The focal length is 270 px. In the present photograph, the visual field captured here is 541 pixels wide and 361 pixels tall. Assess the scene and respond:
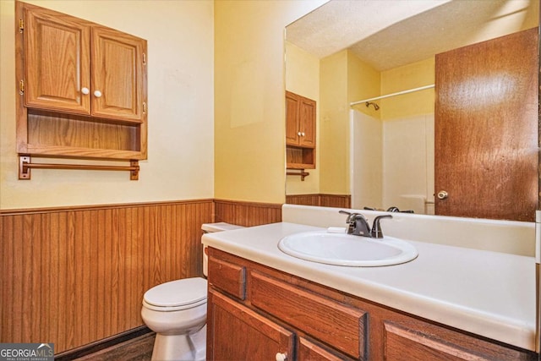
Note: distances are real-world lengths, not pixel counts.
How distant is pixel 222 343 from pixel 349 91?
4.26ft

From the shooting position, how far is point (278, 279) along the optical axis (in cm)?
86

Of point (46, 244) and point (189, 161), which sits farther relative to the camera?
point (189, 161)

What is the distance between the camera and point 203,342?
63.5 inches

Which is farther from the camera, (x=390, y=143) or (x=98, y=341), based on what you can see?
(x=98, y=341)

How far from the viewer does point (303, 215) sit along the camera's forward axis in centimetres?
147

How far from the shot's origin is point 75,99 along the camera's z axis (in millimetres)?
1433

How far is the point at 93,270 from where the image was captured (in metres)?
1.60

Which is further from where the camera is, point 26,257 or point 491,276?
point 26,257

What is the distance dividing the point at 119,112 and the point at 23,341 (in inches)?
51.9

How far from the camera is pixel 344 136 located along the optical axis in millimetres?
1394

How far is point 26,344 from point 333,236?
1683 millimetres

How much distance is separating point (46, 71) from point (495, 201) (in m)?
2.07

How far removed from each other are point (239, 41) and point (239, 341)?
6.09ft

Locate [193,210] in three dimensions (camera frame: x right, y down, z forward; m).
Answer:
(-0.59, 0.23, 2.04)

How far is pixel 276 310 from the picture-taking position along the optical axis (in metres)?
0.85

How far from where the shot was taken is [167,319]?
4.44 feet

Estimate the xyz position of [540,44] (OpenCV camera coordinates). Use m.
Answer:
(0.43, -0.22, 0.42)

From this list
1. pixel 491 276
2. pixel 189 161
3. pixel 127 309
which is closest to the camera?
pixel 491 276

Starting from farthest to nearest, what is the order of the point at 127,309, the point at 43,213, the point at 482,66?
1. the point at 127,309
2. the point at 43,213
3. the point at 482,66

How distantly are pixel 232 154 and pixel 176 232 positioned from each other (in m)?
0.71

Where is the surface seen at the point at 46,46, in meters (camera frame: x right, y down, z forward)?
(-1.14, -0.68, 1.35)

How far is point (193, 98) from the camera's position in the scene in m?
2.04
